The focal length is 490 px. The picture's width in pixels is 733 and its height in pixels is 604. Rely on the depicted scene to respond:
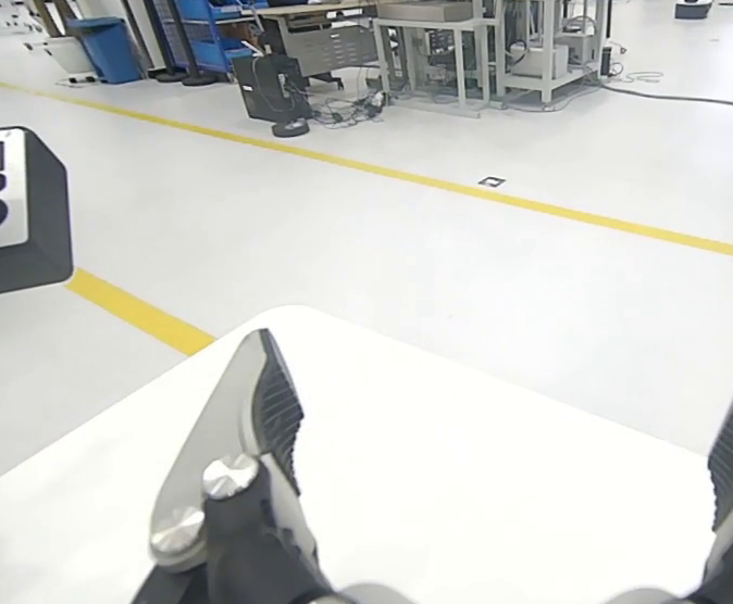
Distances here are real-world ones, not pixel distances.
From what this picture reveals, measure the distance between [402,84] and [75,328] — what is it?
3346 millimetres

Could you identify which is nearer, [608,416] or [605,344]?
[608,416]

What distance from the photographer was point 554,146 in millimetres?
2941

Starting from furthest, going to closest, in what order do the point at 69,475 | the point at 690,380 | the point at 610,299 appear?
the point at 610,299
the point at 690,380
the point at 69,475

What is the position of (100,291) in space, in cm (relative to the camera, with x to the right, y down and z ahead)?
(-93.6, -4.1, 221.0)

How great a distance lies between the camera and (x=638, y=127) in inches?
118.88

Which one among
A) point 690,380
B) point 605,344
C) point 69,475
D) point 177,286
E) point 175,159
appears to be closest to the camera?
point 69,475

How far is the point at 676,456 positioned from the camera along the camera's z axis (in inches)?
15.35

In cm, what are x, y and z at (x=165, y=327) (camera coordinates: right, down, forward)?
(-64.0, 8.7, 194.9)

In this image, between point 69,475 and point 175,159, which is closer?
point 69,475

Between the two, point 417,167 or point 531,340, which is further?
point 417,167

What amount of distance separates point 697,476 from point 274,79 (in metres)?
3.842

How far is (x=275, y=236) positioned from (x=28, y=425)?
1.114 m

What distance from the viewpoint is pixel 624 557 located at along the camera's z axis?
34.0cm

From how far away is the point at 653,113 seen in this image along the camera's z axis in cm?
322.6

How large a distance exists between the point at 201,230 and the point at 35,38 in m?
5.552

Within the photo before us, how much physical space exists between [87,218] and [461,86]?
253.4 centimetres

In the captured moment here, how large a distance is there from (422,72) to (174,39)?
230.6cm

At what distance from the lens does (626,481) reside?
38.7 cm

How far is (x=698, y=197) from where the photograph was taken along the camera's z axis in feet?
6.890

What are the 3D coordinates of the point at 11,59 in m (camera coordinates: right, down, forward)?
(-3.551, -2.599, 6.504)

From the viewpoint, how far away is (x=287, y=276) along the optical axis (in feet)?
6.980

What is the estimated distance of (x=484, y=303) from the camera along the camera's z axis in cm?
175.4
